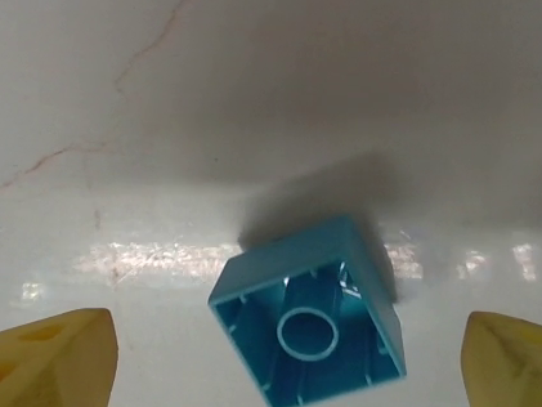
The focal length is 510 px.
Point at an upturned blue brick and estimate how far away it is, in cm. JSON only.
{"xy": [310, 330], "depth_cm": 11.0}
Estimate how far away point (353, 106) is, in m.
0.112
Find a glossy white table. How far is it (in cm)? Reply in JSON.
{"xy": [261, 39], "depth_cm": 11.0}
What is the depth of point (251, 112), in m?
0.115
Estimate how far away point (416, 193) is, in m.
0.116
